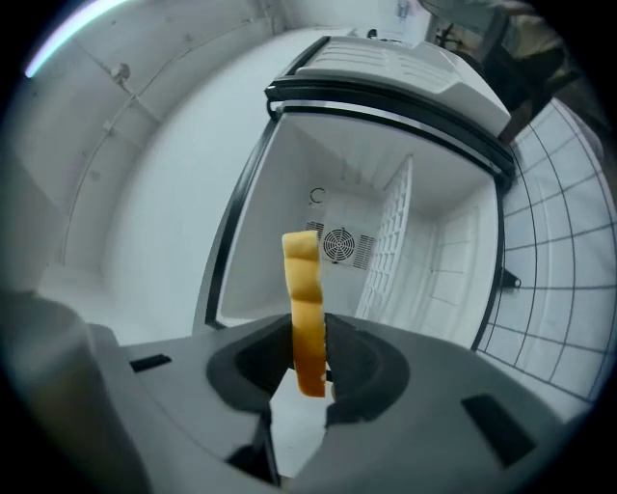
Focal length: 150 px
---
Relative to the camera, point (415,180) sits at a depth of 251mm.
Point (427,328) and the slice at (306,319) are 347mm apart.
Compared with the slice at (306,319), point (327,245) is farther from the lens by 291mm.
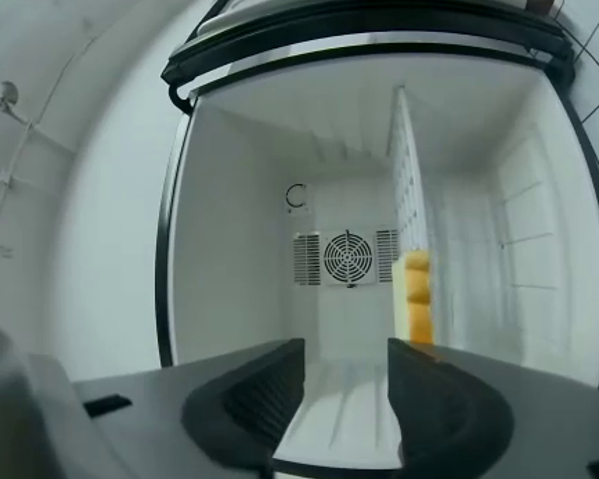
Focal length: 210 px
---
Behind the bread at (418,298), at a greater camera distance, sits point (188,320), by 75mm.
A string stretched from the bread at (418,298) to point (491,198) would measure 276mm.
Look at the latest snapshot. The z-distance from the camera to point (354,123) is 250mm.
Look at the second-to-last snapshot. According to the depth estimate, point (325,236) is 390mm from the camera.
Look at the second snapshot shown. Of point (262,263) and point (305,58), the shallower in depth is point (305,58).
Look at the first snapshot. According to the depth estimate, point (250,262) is 245mm from the camera.
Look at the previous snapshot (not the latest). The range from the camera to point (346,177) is 346mm.
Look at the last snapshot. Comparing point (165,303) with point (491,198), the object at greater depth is point (491,198).
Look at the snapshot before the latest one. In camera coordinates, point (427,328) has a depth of 254mm.
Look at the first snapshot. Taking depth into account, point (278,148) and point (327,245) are 257mm apart.
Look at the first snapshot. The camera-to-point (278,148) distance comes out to 224mm.
